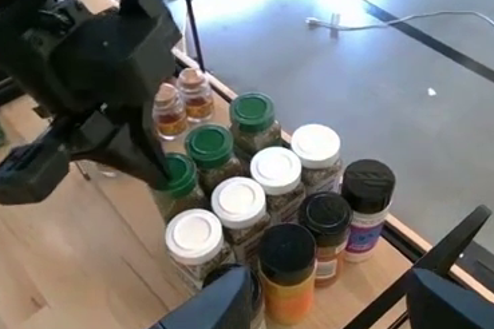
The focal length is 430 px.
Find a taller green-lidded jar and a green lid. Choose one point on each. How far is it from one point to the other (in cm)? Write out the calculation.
Taller green-lidded jar: at (209, 143), depth ≈ 39.3 cm
Green lid: at (251, 114), depth ≈ 41.4 cm
Gap in the image plane ≈ 4.7 cm
Depth gap = 41.4 − 39.3 = 2.1 cm
Distance = √(gap in the image plane² + depth gap²) = √(4.7² + 2.1²) = 5.1 cm
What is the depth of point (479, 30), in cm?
208.4
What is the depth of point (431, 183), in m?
1.563
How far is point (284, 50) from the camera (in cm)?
201.5
